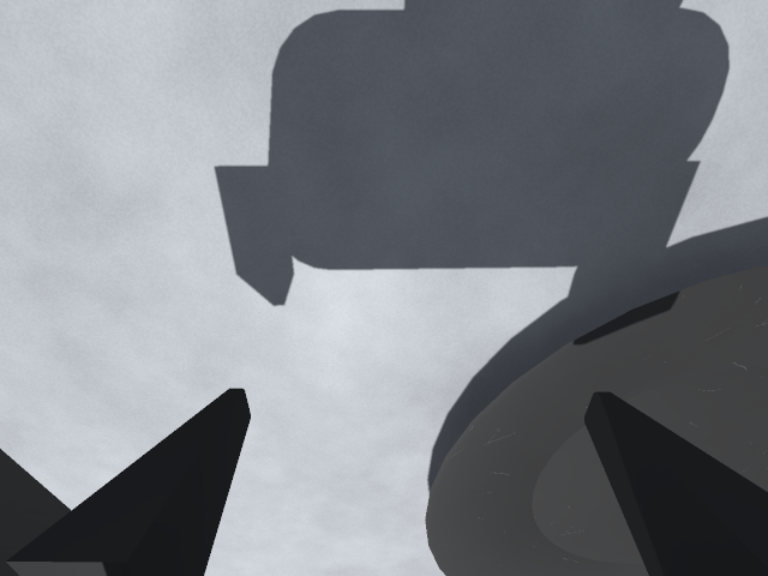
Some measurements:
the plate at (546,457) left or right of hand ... Right.
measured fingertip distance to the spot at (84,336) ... 12.9 cm.
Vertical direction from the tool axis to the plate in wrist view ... Down.
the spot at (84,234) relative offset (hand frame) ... 10.8 cm to the left, 3.9 cm up and 3.5 cm forward.
